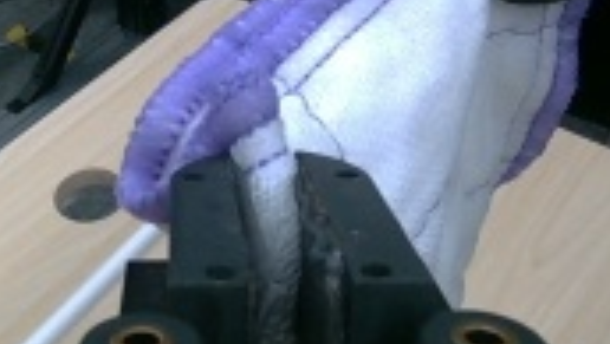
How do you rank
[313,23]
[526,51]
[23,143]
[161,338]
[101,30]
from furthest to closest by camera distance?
1. [101,30]
2. [23,143]
3. [526,51]
4. [313,23]
5. [161,338]

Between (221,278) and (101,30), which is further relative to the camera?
(101,30)

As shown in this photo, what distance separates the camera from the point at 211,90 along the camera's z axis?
0.098 m

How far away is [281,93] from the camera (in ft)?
0.343

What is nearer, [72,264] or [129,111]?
[72,264]

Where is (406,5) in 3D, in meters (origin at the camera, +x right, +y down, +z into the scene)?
(0.014, -0.024, 0.115)

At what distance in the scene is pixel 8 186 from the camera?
0.509 meters

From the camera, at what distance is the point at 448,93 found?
0.367ft

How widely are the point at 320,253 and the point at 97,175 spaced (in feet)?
1.528

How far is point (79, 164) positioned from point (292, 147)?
0.453 metres

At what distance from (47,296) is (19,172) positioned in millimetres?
111

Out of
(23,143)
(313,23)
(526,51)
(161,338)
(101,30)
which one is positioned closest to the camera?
(161,338)

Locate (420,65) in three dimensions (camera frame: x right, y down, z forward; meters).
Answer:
(0.016, -0.015, 0.111)

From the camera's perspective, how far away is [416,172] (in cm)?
10.9

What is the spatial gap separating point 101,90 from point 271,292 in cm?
52.1

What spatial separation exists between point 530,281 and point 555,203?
6.8 cm

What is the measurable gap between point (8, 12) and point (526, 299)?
1512 millimetres

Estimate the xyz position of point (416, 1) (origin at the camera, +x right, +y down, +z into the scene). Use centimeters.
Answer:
(1.6, -2.5, 11.6)

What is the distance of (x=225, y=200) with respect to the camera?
0.288 feet

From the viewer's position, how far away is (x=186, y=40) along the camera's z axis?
631 millimetres

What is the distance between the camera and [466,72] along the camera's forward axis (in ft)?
0.384

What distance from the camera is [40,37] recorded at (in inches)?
62.60

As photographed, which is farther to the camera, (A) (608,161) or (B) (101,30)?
(B) (101,30)
